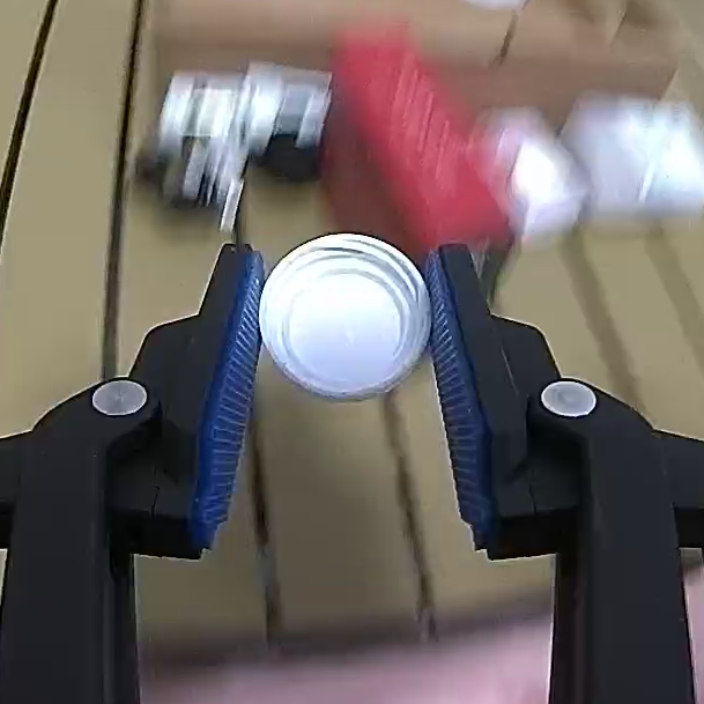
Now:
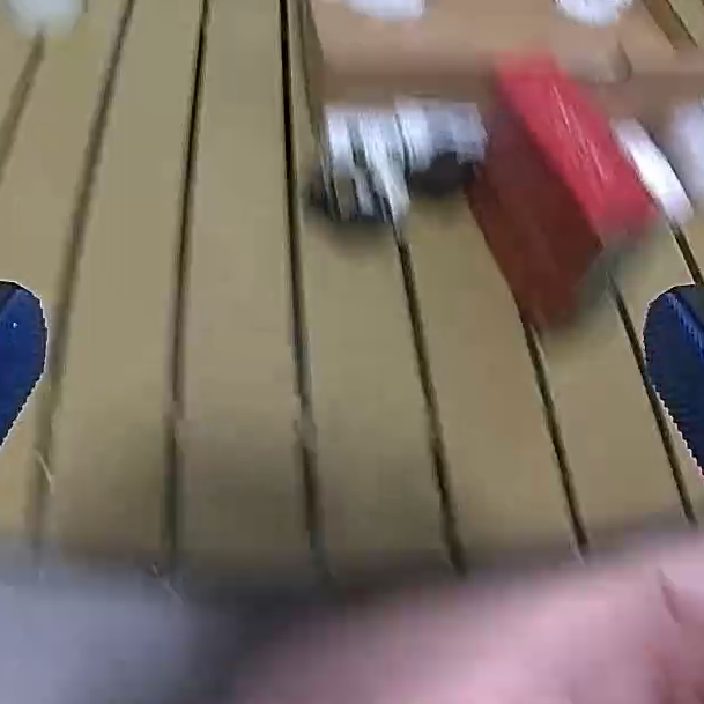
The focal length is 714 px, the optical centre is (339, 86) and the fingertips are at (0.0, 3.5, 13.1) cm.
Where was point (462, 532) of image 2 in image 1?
[281, 586]
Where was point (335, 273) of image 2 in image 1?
[156, 261]
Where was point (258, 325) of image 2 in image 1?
[69, 312]
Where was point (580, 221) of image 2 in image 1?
[415, 210]
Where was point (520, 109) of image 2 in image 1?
[361, 84]
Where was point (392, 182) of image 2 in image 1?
[226, 163]
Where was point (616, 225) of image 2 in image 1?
[465, 219]
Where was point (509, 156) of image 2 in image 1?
[346, 136]
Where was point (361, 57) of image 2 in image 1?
[213, 25]
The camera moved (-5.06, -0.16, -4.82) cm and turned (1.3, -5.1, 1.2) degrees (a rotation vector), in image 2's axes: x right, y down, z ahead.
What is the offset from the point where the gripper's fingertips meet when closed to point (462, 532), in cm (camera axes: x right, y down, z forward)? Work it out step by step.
In image 1: (281, 586)
Lens distortion: too large to triangulate
Depth ≈ 26.0 cm
Right of the camera ≈ 5.3 cm
Down from the camera ≈ 19.2 cm
From the fingertips = (right, down, depth) - fingertips = (5.3, 19.2, 26.0) - (0.0, 3.5, 13.1) = (5.3, 15.7, 12.9) cm
Between the fingers? no
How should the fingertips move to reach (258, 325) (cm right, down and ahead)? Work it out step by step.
In image 1: (69, 312)
Lens distortion: too large to triangulate
Depth ≈ 33.2 cm
Right of the camera ≈ -4.0 cm
Down from the camera ≈ 11.6 cm
From the fingertips = (right, down, depth) - fingertips = (-4.0, 11.6, 33.2) - (0.0, 3.5, 13.1) = (-4.0, 8.1, 20.1) cm
Between the fingers? no
